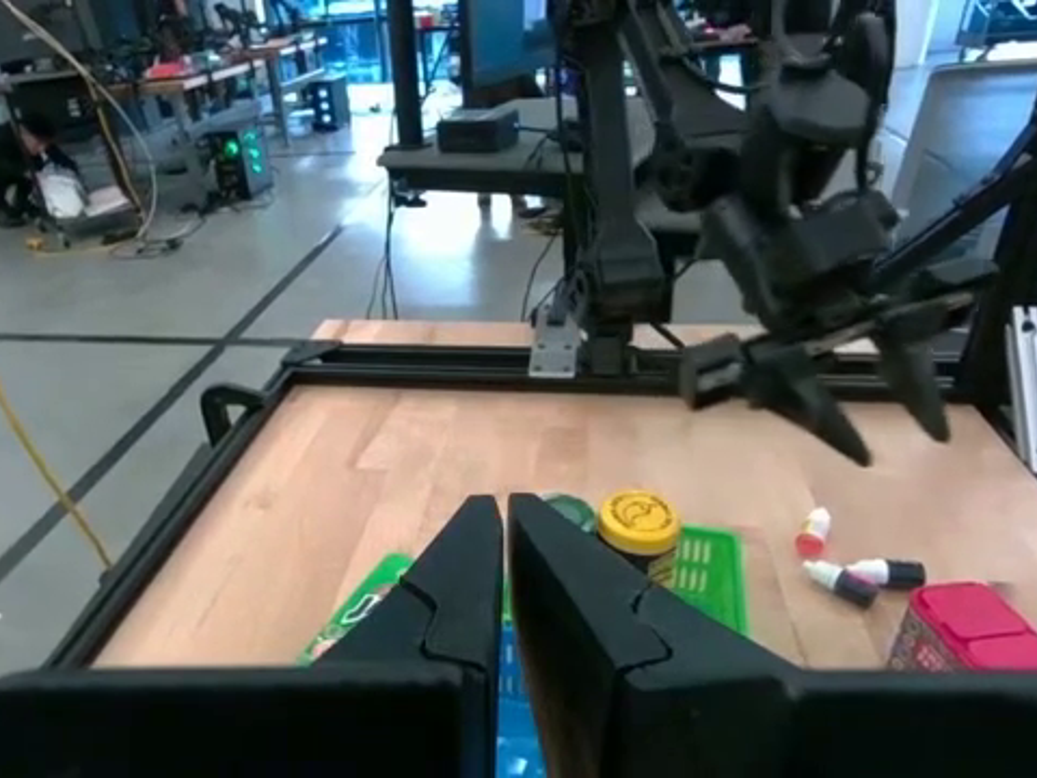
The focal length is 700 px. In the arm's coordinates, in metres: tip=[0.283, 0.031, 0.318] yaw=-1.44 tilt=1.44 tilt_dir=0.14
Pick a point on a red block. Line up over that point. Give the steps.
Red block: pixel (966, 634)
Spot straight below the gripper: below the image
Offset right in the image ≈ 0.255 m
Offset up in the image ≈ 0.178 m
Image right, in the arm's axes = (cos(yaw), sin(yaw)) = (cos(-1.44), sin(-1.44)) = (0.130, -0.991)
Image up, in the arm's axes = (-sin(yaw), cos(yaw)) = (0.991, 0.130)
Move = offset right × image right + offset up × image up = 0.255 × (0.130, -0.991) + 0.178 × (0.991, 0.130) = (0.210, -0.230) m
Target = tip + move = (0.283, 0.031) + (0.210, -0.230) = (0.493, -0.199) m
Distance to move = √(0.210² + (-0.230)²) = 0.311 m
Already lined up (within 0.02 m)? 0.311 ≥ 0.02, so no
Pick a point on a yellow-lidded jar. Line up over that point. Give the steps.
Yellow-lidded jar: pixel (638, 521)
Spot straight below the gripper: below the image
Offset right in the image ≈ 0.099 m
Offset up in the image ≈ 0.253 m
Image right, in the arm's axes = (cos(yaw), sin(yaw)) = (cos(-1.44), sin(-1.44)) = (0.130, -0.991)
Image up, in the arm's axes = (-sin(yaw), cos(yaw)) = (0.991, 0.130)
Move = offset right × image right + offset up × image up = 0.099 × (0.130, -0.991) + 0.253 × (0.991, 0.130) = (0.264, -0.065) m
Target = tip + move = (0.283, 0.031) + (0.264, -0.065) = (0.547, -0.034) m
Distance to move = √(0.264² + (-0.065)²) = 0.272 m
Already lined up (within 0.02 m)? 0.272 ≥ 0.02, so no
